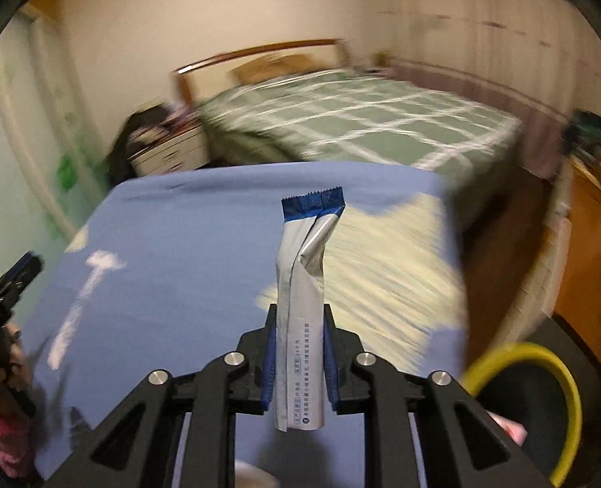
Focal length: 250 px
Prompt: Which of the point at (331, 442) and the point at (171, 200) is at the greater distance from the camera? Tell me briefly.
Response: the point at (171, 200)

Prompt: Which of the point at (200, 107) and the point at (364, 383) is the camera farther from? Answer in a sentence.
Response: That's the point at (200, 107).

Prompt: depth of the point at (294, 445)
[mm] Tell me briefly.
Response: About 128 mm.

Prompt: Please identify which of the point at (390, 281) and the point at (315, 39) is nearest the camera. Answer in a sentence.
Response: The point at (390, 281) is closer to the camera.

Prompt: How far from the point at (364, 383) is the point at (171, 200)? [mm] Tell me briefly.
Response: Estimated: 391 mm.

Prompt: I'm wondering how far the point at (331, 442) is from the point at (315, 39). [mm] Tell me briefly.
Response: Somewhere around 3079 mm.

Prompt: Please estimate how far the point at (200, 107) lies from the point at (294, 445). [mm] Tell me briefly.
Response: Roughly 2265 mm in a straight line.

